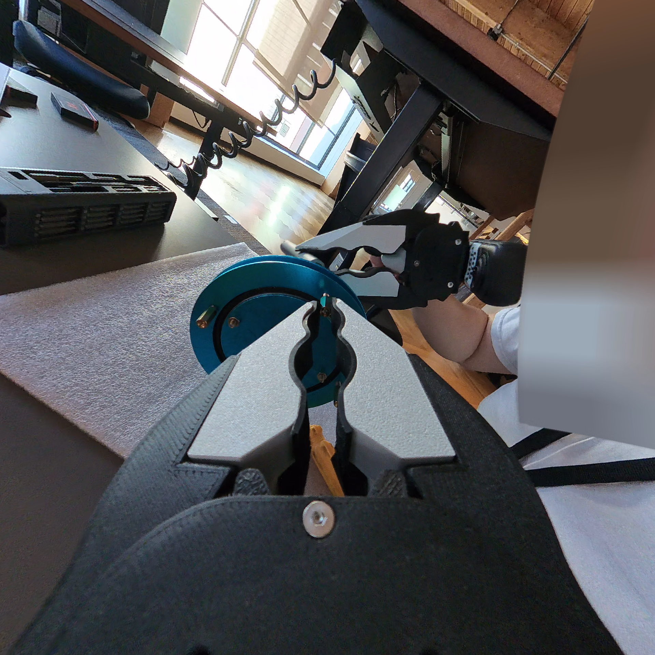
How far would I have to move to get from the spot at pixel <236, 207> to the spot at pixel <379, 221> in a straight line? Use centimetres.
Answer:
Approx. 268.1 centimetres
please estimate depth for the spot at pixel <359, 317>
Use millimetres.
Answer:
Approx. 116 millimetres
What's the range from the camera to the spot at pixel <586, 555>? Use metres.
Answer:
Approx. 0.193 metres
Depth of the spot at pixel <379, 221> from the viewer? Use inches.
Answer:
Approx. 9.8 inches
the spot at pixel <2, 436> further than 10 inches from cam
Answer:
No
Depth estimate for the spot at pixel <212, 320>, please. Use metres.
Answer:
Approx. 0.168 metres
